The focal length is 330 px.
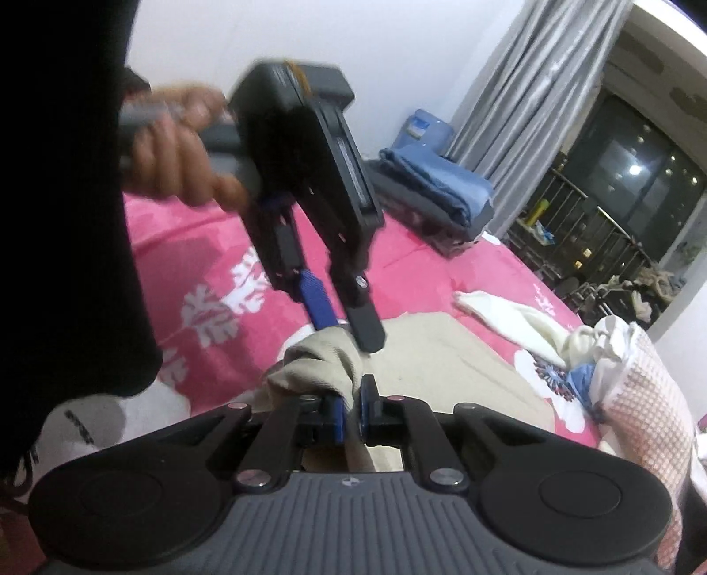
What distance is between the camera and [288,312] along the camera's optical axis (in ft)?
1.032

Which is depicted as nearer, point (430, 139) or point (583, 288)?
point (430, 139)

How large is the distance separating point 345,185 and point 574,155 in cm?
350.8

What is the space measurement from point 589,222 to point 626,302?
134.6 cm

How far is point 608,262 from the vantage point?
251.1 centimetres

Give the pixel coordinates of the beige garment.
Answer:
(442, 354)

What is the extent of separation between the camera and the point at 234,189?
0.545 feet

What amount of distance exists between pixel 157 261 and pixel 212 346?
11.1 cm

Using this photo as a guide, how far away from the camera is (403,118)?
1.607 meters

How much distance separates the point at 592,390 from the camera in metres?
0.452

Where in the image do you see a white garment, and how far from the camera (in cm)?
(508, 323), 52.7 cm

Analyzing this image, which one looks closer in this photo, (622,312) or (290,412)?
(290,412)

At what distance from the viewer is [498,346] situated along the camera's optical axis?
46.4cm

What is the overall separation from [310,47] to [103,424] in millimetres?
1334

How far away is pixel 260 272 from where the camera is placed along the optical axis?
337mm

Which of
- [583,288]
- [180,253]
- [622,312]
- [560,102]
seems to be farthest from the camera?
[583,288]

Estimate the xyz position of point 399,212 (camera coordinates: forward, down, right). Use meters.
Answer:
(0.617, -0.176, 0.094)

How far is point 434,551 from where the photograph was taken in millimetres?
38

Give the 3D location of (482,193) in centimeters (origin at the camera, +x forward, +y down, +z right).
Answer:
(67.0, -24.6, 29.4)
